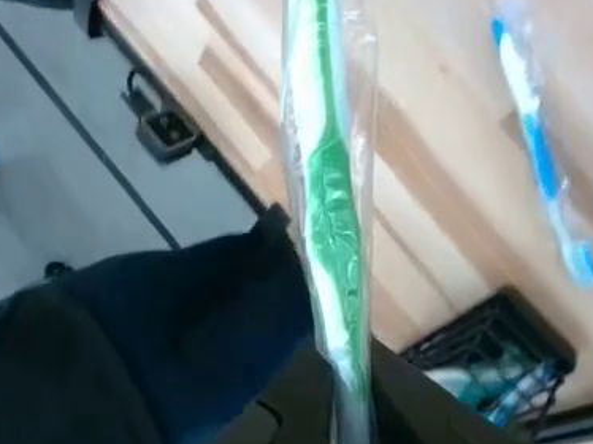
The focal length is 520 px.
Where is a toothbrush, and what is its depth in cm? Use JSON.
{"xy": [581, 257], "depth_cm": 34.9}
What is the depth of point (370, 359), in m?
0.09
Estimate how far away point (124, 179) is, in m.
2.21
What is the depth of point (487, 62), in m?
0.33
